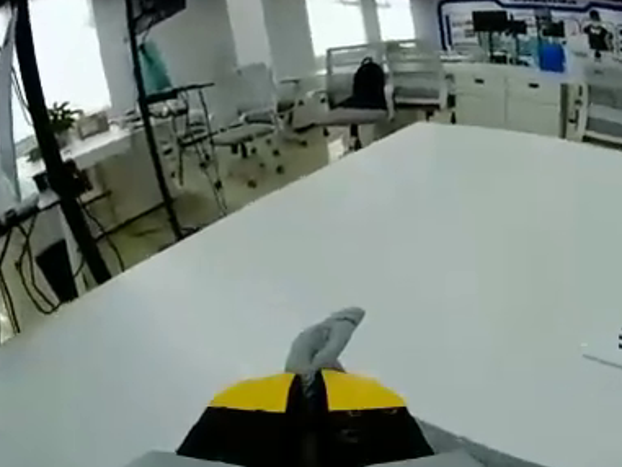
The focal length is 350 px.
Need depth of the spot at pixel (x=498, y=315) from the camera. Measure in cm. 24.4 cm
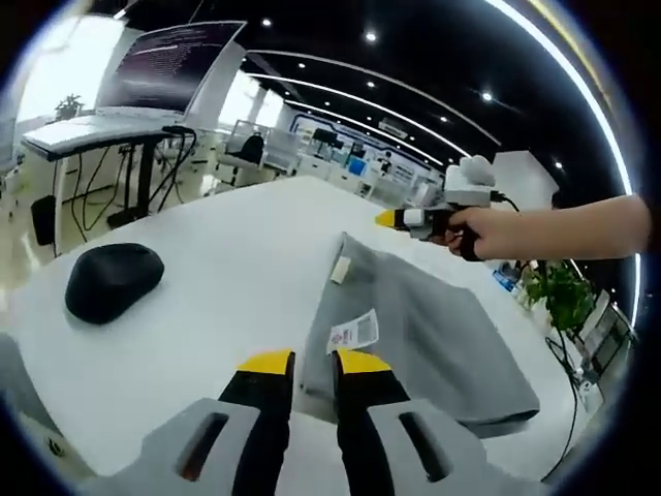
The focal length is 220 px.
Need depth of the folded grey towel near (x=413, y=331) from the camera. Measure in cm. 24.0 cm
